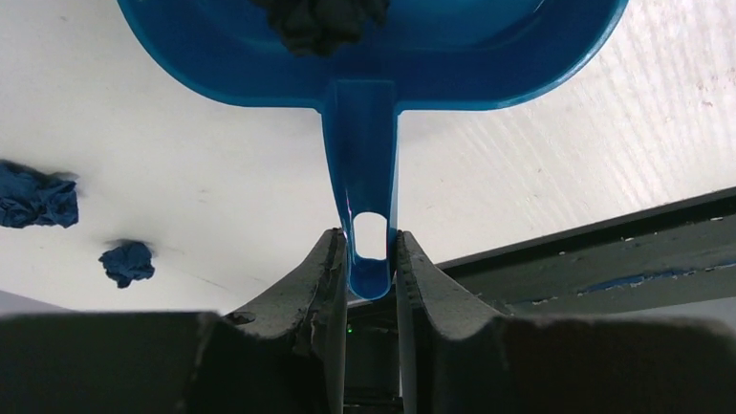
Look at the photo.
Of the blue dustpan and the blue scrap near (126, 260), which has the smaller depth?

the blue dustpan

Would you mind estimating how wide the blue scrap near (126, 260) is?

0.034 metres

